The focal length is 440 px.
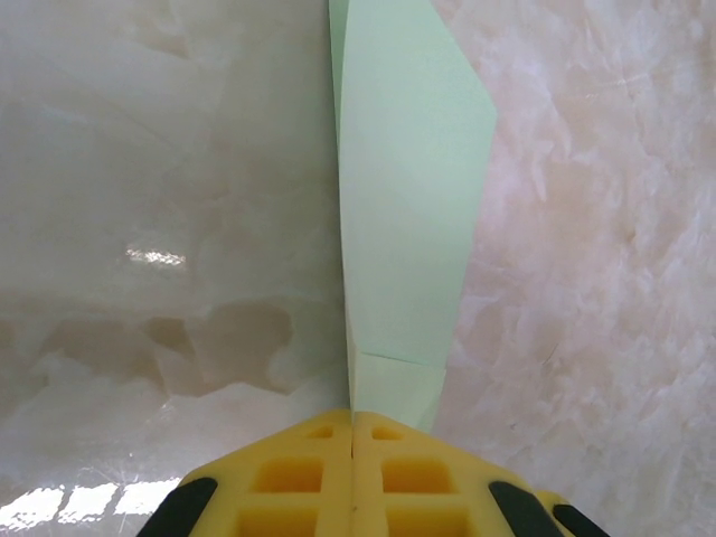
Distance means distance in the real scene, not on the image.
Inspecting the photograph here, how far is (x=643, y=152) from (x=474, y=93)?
0.440ft

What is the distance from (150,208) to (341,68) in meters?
0.070

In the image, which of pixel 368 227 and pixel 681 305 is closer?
pixel 368 227

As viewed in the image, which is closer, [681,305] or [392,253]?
[392,253]

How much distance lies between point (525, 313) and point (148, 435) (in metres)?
0.152

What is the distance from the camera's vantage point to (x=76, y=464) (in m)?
0.104

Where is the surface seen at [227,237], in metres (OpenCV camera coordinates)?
(-0.033, -0.009, 0.118)

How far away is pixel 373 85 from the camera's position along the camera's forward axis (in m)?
0.137

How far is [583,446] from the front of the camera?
232 millimetres

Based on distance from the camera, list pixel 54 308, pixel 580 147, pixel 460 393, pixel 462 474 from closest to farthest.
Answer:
pixel 462 474 → pixel 54 308 → pixel 460 393 → pixel 580 147

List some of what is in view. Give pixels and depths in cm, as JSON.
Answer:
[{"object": "pale green paper", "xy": [408, 201], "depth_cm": 14.9}]

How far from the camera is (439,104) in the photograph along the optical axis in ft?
0.496

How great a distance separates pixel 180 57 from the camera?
107 millimetres

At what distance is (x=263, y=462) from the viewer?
69 millimetres

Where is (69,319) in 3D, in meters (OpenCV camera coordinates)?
(-0.065, 0.011, 0.100)

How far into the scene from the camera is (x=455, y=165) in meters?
0.159

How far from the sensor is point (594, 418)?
23.5 centimetres
